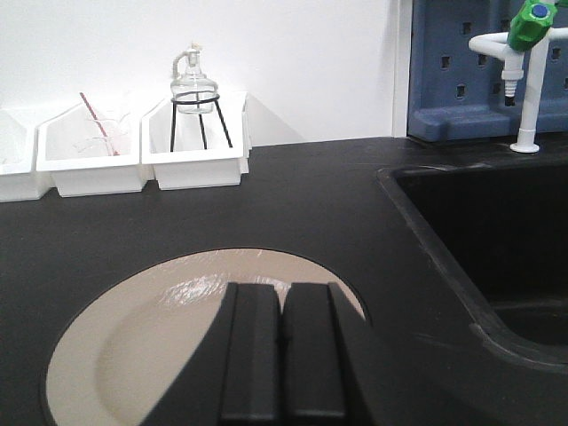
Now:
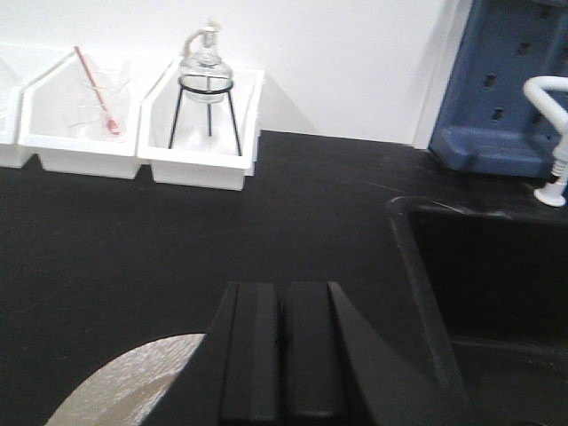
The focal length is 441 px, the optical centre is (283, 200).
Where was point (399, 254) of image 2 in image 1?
[391, 202]
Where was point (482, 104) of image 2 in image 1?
[444, 84]
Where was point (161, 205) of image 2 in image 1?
[168, 203]
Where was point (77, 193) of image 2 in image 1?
[92, 206]
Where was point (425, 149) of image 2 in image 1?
[404, 137]
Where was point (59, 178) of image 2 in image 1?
[75, 200]
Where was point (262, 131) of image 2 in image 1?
[253, 147]
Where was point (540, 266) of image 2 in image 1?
[534, 211]
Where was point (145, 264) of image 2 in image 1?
[158, 239]
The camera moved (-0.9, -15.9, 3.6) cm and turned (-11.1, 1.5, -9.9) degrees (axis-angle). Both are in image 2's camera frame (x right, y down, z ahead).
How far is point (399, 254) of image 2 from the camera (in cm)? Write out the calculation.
Same point in image 1: (391, 202)
Lens distortion: small
With the camera's turn undone = (391, 202) rotated by (11.1, -1.5, 9.9) degrees = (386, 134)
Disparity in y = 134 - 254 = -120 px
Pixels from centre = 134 - 200 = -66 px
Depth = (focal length * move down - pixels from centre * move ahead) / disparity = (441 * (-15.9) - (-66) * 3.6) / (-120) = (-7011.9 - (-237.6)) / (-120) = -6774.3 / (-120) = 56.5 cm
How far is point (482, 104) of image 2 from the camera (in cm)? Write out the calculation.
Same point in image 1: (444, 84)
Lens distortion: small
With the camera's turn undone = (444, 84) rotated by (11.1, -1.5, 9.9) degrees = (467, 20)
Disparity in y = 20 - 104 = -84 px
Pixels from centre = 20 - 200 = -180 px
Depth = (focal length * move down - pixels from centre * move ahead) / disparity = (441 * (-15.9) - (-180) * 3.6) / (-84) = (-7011.9 - (-648)) / (-84) = -6363.9 / (-84) = 75.8 cm
